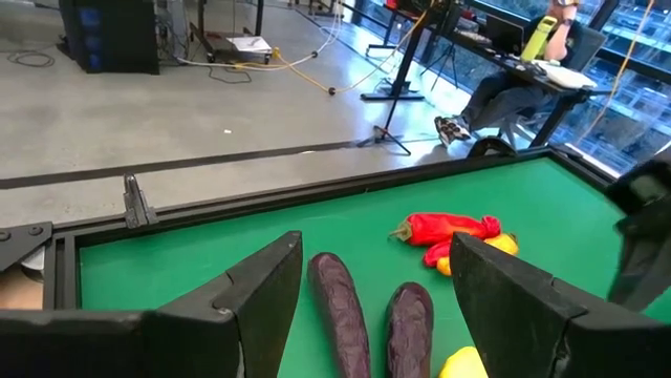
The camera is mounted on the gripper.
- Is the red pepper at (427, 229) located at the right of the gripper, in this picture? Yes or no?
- yes
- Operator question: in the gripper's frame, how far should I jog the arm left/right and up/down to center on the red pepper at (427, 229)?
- right 9 cm and down 12 cm
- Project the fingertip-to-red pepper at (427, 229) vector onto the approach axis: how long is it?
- ~27 cm
